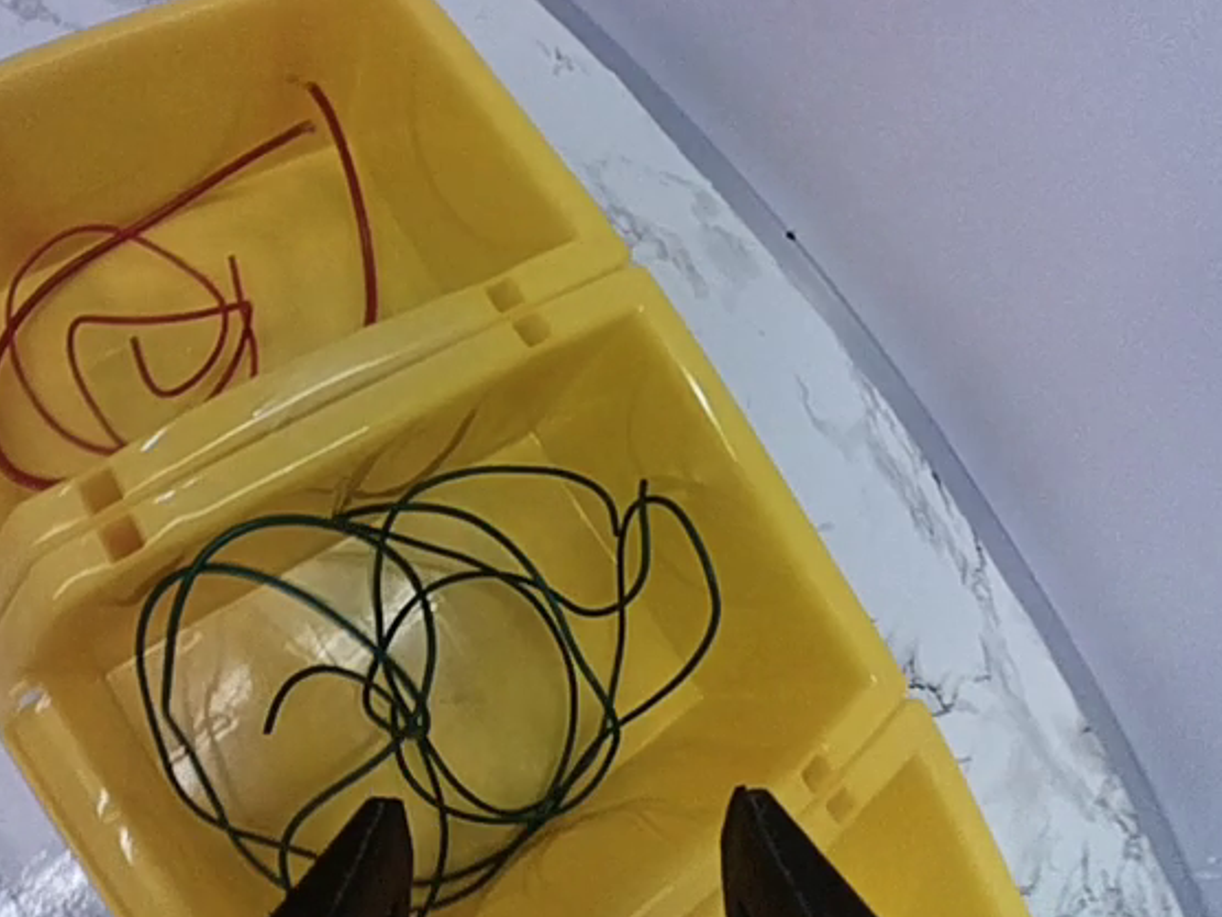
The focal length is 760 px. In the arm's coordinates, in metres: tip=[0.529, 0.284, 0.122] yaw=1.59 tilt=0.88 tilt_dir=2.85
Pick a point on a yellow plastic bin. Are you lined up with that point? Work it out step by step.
Yellow plastic bin: at (60, 146)
Spot straight below the gripper: (430, 778)
Offset right in the picture ≈ -0.120 m
Offset up in the picture ≈ 0.149 m
Picture right, in the arm's axes = (cos(yaw), sin(yaw)) = (cos(1.59), sin(1.59)) = (-0.019, 1.000)
Picture up, in the arm's axes = (-sin(yaw), cos(yaw)) = (-1.000, -0.019)
Move = offset right × picture right + offset up × picture up = -0.120 × (-0.019, 1.000) + 0.149 × (-1.000, -0.019) = (-0.147, -0.123) m
Target = tip + move = (0.529, 0.284) + (-0.147, -0.123) = (0.382, 0.161) m
Length of the move = √((-0.147)² + (-0.123)²) = 0.192 m
Lined up (within 0.02 m)? 0.192 ≥ 0.02, so no
